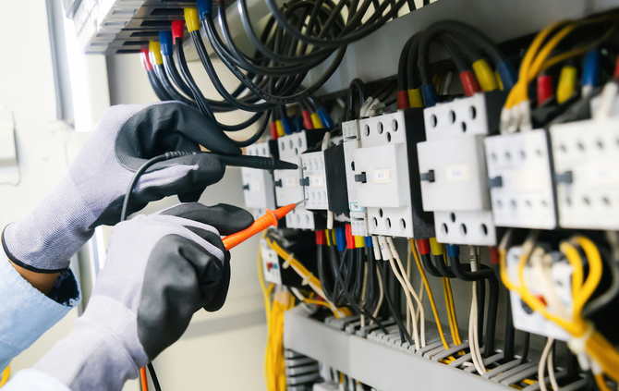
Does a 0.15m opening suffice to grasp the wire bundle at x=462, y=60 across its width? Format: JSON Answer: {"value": true}
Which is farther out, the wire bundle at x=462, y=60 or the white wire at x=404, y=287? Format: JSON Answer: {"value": "white wire"}
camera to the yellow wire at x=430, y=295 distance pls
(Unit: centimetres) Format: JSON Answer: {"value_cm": 56.9}
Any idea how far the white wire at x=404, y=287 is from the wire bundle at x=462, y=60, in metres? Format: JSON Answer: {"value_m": 0.220}
